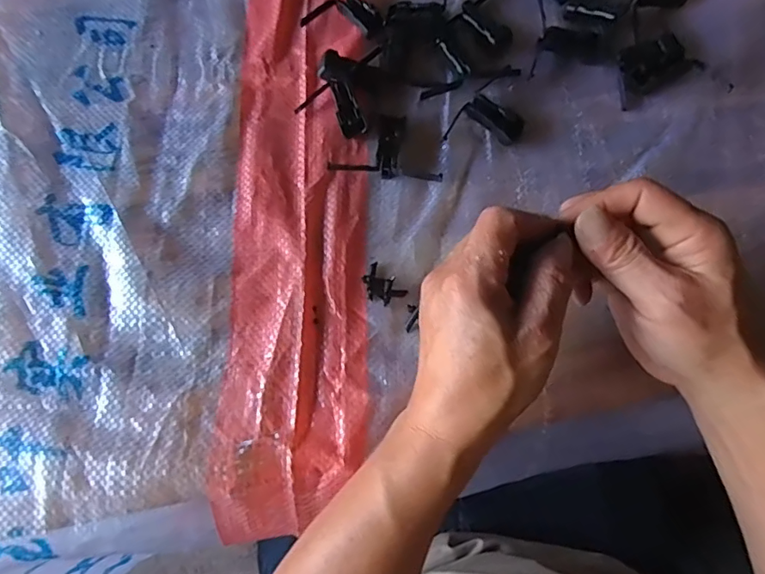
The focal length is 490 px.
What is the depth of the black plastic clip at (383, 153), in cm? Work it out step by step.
Edge pixels: (327, 164), (442, 178)
Real span ~ 8.6 cm
Span in pixels = sqrt((442 - 327)**2 + (178 - 164)**2) = 116 px
Depth = focal length * real span / span in pixels = 490 * 8.6 / 116 = 36.3 cm
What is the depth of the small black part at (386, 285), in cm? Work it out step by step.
Edge pixels: (370, 265), (405, 296)
Real span ~ 3.3 cm
Span in pixels = sqrt((405 - 370)**2 + (296 - 265)**2) = 47 px
Depth = focal length * real span / span in pixels = 490 * 3.3 / 47 = 34.4 cm
